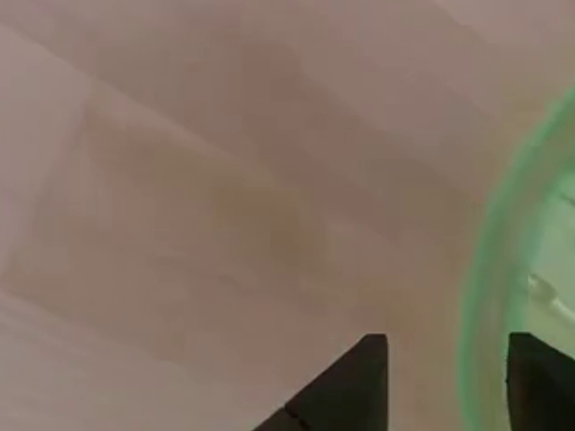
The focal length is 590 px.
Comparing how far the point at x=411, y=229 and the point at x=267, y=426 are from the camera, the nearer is the point at x=267, y=426.
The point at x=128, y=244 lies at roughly thirteen centimetres from the camera.
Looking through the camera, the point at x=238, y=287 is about thirteen centimetres away.
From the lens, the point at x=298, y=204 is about thirteen centimetres away.
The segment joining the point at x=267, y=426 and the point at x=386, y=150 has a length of seven centimetres.
